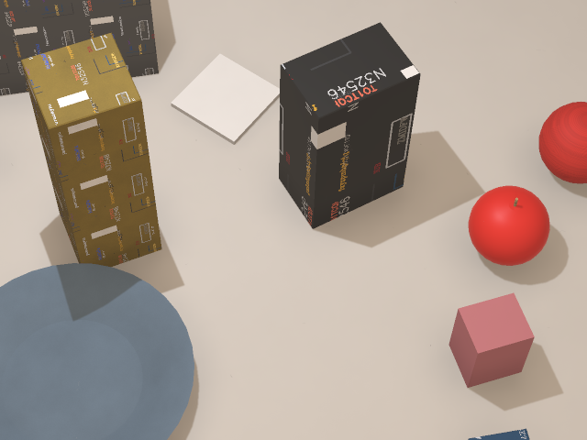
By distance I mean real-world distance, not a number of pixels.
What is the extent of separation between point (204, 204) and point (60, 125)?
0.245 m

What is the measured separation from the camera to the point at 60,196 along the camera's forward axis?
1.059 m

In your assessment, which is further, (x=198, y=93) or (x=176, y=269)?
(x=198, y=93)

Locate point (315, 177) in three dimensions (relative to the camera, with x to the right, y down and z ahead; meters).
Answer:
(0.018, -0.036, 1.084)

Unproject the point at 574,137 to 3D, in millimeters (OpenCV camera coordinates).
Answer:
(245, -72, 1132)

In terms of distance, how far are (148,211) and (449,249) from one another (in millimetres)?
268

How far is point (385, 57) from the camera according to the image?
1.048 m

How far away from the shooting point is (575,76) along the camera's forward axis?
1.250m

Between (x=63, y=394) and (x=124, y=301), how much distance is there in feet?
0.307

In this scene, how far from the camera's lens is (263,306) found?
1.110 metres

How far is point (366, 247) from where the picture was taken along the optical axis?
1.143m

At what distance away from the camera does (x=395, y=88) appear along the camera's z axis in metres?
1.038

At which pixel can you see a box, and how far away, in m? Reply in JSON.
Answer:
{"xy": [95, 149], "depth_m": 0.984}

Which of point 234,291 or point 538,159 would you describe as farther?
point 538,159

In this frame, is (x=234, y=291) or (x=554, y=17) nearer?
(x=234, y=291)

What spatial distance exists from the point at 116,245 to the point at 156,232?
36mm

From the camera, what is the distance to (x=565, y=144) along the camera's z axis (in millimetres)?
1135

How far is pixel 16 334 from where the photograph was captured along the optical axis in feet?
3.558
